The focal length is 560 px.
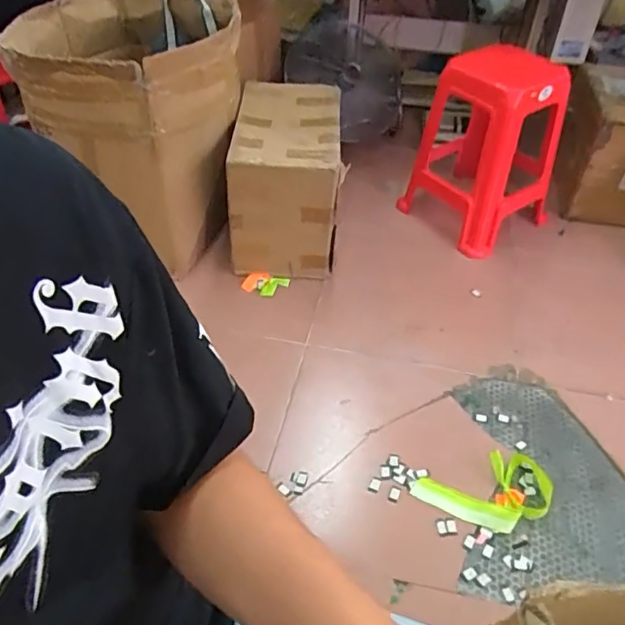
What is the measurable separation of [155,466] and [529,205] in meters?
1.917

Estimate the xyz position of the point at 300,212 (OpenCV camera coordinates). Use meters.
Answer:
(-0.034, -0.278, 1.556)

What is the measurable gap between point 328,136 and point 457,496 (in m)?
1.000

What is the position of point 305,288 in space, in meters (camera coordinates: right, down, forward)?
(-0.021, -0.073, 1.716)

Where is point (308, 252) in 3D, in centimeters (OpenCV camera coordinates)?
(-1.2, -18.1, 167.7)

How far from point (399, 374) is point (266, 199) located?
0.596 m

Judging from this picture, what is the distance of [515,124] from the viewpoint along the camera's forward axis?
5.234ft

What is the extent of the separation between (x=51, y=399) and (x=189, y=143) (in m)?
1.323

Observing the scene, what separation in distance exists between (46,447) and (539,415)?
4.465ft

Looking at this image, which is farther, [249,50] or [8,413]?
[249,50]

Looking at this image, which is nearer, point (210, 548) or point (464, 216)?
point (210, 548)

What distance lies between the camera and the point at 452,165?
84.75 inches

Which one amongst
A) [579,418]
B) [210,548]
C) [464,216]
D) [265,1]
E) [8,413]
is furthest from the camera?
[265,1]

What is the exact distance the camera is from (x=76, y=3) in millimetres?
1617

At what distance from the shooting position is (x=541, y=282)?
172.1 cm

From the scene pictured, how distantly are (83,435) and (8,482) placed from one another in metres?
0.038

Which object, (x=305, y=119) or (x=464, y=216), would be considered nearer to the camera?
(x=305, y=119)

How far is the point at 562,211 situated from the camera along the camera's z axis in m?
1.922

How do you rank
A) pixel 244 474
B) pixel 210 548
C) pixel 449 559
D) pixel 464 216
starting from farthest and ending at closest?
pixel 464 216
pixel 449 559
pixel 244 474
pixel 210 548

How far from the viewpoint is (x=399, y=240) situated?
1.877 meters

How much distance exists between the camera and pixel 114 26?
167.6 centimetres

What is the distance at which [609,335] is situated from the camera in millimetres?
1580

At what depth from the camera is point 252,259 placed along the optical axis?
168.7 centimetres
